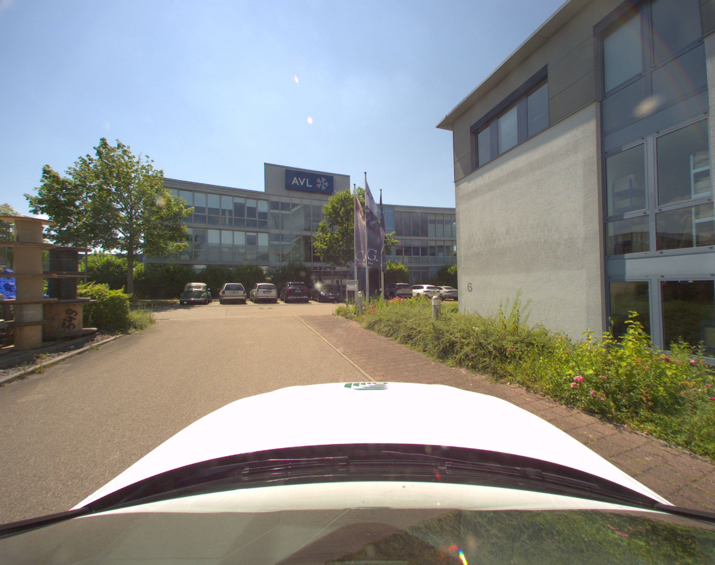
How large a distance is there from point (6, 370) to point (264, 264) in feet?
82.7

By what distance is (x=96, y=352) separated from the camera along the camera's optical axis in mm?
6051

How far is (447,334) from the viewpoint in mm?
5365

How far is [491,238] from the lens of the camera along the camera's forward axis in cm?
1044

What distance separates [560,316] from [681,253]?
295 centimetres

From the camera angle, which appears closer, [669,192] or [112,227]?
[669,192]

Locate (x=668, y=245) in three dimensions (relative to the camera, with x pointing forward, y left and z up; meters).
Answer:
(6.65, -7.62, 0.86)

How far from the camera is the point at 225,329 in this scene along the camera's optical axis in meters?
8.85

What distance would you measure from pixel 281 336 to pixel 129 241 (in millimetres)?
18721

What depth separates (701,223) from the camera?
18.2 feet

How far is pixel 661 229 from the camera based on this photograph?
6648mm

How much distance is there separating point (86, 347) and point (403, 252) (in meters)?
31.8

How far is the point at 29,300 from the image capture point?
19.2 ft

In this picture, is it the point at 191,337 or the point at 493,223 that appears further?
the point at 493,223

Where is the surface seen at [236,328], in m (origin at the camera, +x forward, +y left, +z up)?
(8.98, 4.23, -1.58)

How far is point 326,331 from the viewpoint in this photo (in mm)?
8409

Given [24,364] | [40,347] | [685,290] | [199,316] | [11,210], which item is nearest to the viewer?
[24,364]

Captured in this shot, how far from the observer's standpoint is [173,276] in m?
22.0

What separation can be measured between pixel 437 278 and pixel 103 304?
30388 mm

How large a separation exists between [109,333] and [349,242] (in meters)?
17.4

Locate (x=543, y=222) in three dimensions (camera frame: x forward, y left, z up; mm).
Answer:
(8457, -5734, 1822)

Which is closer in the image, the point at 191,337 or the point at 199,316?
the point at 191,337

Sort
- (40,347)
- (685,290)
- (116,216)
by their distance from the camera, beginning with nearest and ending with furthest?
(40,347) < (685,290) < (116,216)
